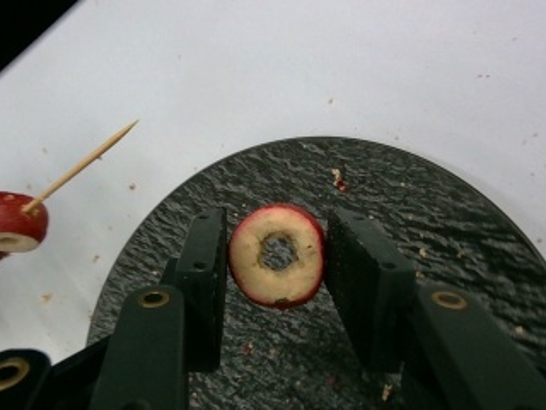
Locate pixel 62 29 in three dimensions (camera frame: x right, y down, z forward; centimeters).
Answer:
(-22.5, -18.7, 37.8)

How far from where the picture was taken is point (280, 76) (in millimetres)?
261

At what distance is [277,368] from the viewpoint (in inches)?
6.69

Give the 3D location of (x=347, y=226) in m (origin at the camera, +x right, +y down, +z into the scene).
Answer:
(0.017, 0.005, 0.089)

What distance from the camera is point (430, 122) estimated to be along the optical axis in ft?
0.70

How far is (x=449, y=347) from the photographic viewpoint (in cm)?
5.5

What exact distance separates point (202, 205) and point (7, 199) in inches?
3.69

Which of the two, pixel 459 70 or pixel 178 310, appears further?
pixel 459 70

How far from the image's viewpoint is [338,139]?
197 millimetres

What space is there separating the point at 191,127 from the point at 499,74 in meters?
0.19

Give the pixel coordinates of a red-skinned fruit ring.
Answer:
[263, 286]

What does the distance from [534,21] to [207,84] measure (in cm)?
20.8

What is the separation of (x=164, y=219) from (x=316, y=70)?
0.467 ft

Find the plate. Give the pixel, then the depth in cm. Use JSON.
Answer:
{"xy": [430, 197], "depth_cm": 17.6}

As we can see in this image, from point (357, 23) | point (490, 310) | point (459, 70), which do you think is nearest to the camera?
point (490, 310)

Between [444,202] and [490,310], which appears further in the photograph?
[444,202]

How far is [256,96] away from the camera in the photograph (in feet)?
0.85

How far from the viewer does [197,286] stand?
7.1cm

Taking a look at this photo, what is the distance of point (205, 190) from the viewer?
209 millimetres
